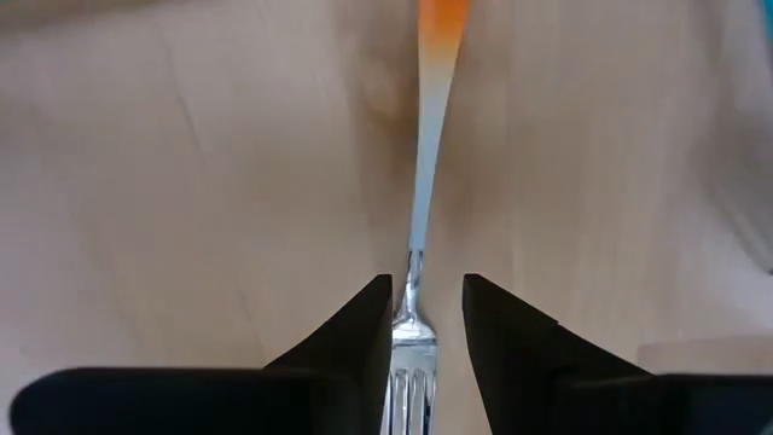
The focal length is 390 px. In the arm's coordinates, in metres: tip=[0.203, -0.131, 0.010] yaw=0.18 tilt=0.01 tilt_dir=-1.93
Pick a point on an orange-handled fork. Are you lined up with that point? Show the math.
Orange-handled fork: pixel (422, 207)
Going straight down, the gripper lands at: (420, 252)
Gap right in the image ≈ 0.000 m
Gap up in the image ≈ 0.016 m
Image right, in the arm's axes = (cos(yaw), sin(yaw)) = (cos(0.18), sin(0.18)) = (0.984, 0.179)
Image up, in the arm's axes = (-sin(yaw), cos(yaw)) = (-0.179, 0.984)
Move = gap right × image right + gap up × image up = 0.000 × (0.984, 0.179) + 0.016 × (-0.179, 0.984) = (-0.003, 0.016) m
Goal = tip + move = (0.203, -0.131) + (-0.003, 0.016) = (0.200, -0.115) m
Distance to move = √((-0.003)² + 0.016²) = 0.016 m
Lined up (within 0.02 m)? 0.016 < 0.02, so yes
